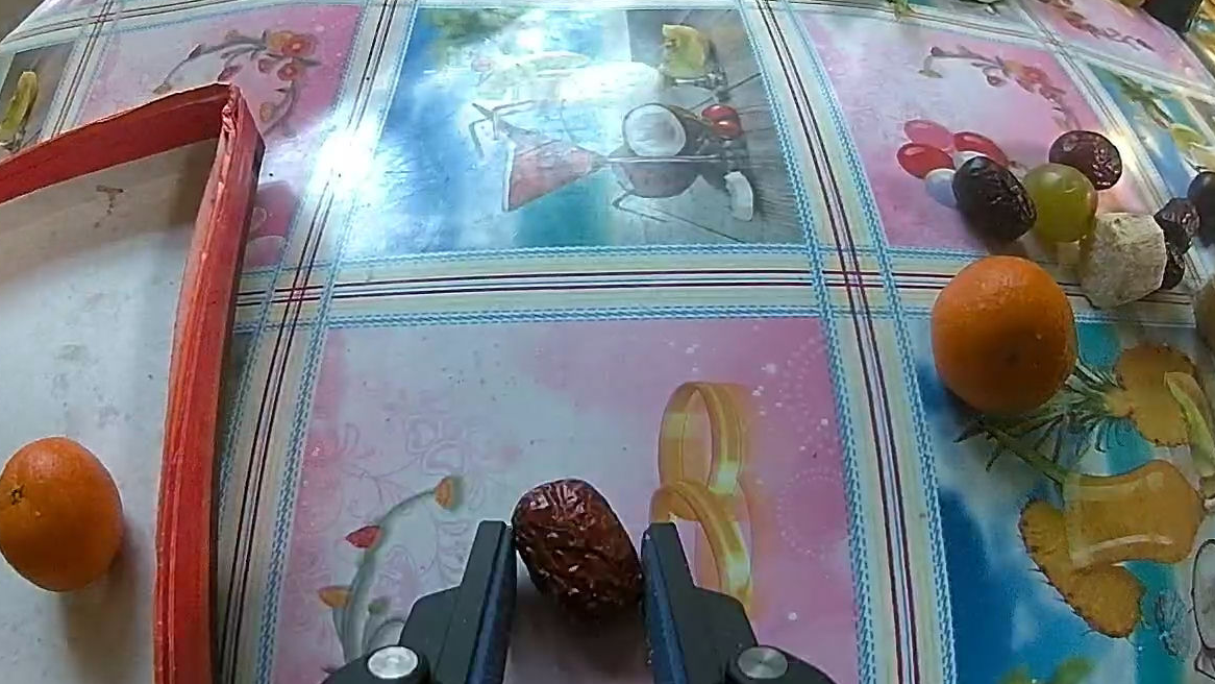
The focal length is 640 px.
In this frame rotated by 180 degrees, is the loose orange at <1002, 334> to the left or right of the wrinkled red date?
Left.
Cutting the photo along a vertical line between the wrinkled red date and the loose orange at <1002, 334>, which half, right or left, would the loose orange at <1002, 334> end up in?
Right.
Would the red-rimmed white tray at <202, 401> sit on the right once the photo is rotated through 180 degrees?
Yes.
